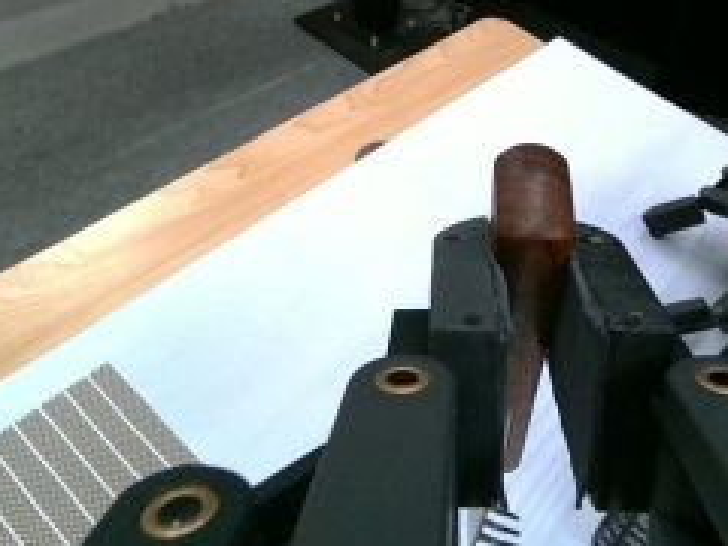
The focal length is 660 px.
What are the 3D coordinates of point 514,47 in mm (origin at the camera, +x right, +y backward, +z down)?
(148, -626, -223)

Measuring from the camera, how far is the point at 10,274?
0.440m

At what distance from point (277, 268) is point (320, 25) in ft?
4.827

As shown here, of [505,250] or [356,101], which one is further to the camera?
[356,101]

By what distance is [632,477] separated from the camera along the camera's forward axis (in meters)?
0.080

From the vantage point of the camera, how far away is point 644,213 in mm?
448

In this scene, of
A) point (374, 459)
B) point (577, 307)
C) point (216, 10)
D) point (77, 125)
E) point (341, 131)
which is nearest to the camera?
point (374, 459)

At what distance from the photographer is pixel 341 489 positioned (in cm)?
5.8

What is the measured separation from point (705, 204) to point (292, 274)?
0.282 m

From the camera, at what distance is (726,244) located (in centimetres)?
45.7

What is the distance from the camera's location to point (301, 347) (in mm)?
391

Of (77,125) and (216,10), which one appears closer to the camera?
(77,125)

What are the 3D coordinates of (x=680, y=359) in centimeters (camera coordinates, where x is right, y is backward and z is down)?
(3.7, -7.3, 1.0)

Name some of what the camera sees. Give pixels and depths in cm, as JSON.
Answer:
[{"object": "handle", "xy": [529, 286], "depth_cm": 9.7}]

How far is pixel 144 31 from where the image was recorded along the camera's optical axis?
171.3cm

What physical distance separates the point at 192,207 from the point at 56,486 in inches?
8.03

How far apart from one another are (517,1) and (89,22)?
1060 millimetres

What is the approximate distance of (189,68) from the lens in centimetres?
163.3
